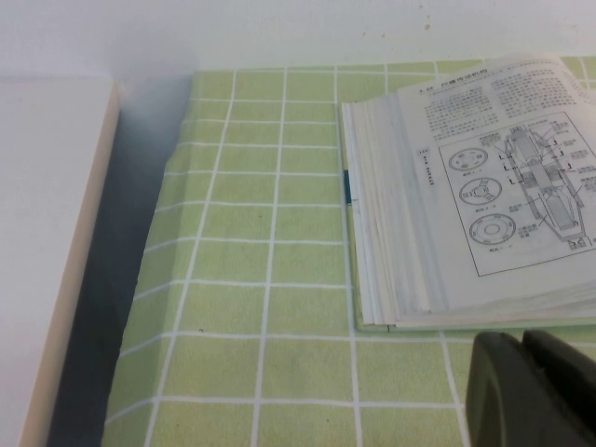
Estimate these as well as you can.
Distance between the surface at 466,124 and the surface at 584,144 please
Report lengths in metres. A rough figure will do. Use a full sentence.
The vector from the surface at 466,124 to the surface at 584,144 has a length of 0.10 m.
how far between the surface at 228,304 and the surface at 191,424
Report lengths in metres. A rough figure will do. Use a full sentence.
The vector from the surface at 228,304 to the surface at 191,424 has a length of 0.08 m.
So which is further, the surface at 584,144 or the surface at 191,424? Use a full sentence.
For the surface at 584,144 versus the surface at 191,424, the deeper object is the surface at 584,144.
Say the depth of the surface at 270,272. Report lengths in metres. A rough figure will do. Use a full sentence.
The surface at 270,272 has a depth from the camera of 0.37 m.
